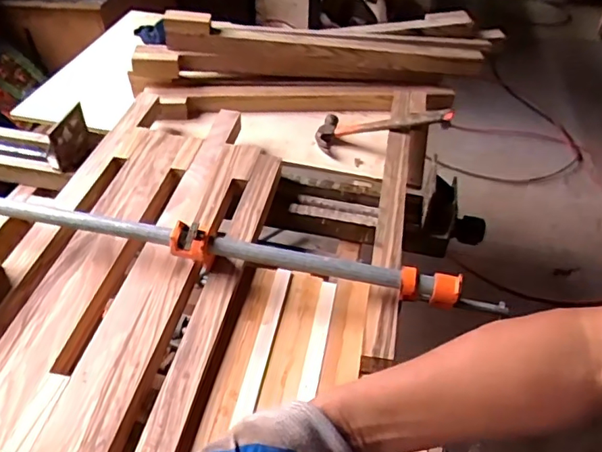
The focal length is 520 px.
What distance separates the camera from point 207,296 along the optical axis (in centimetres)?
74.1

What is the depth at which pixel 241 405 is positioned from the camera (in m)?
0.667

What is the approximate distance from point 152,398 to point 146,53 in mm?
908

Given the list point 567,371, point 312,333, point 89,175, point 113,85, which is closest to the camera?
point 567,371

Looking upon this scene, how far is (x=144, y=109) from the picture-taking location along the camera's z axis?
1.149 metres

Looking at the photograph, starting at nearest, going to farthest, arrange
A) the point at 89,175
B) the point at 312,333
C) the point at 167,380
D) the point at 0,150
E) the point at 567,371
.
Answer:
the point at 567,371 < the point at 167,380 < the point at 312,333 < the point at 89,175 < the point at 0,150

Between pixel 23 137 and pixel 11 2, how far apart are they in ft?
4.955

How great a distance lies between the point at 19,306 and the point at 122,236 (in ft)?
0.610

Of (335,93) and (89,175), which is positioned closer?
(89,175)

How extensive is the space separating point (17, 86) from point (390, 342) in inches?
80.25

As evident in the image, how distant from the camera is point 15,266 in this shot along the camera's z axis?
0.789 metres

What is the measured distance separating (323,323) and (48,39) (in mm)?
2155

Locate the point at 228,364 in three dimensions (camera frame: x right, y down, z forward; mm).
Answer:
(-98, 187, 704)

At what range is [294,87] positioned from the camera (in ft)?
4.260

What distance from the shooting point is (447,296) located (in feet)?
2.295

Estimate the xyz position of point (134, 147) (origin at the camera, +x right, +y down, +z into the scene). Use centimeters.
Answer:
(-33.4, -15.6, 104.4)

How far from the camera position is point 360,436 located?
0.431 meters

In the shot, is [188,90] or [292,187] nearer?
[292,187]

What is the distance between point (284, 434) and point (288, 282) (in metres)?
0.417

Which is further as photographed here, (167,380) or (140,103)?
(140,103)

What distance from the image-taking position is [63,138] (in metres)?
1.026

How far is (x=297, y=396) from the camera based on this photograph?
0.676 m

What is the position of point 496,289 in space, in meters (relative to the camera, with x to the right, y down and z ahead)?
(0.761, 0.249, 2.031)
